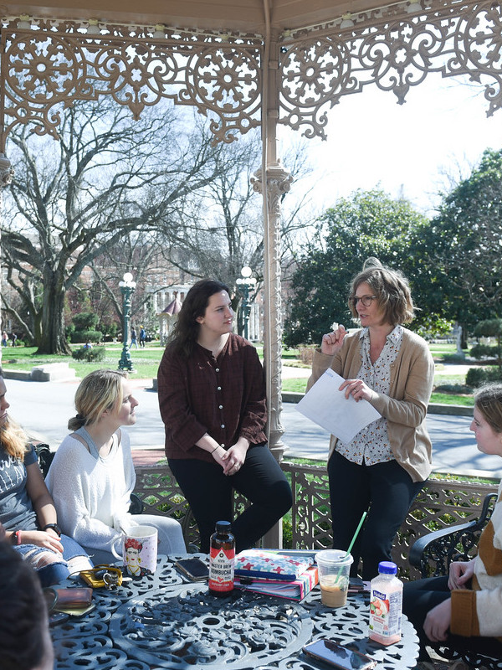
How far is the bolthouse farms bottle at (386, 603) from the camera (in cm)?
169.7
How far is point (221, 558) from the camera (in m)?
1.965
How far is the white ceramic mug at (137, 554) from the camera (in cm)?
211.9
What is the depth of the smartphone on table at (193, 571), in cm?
218.2
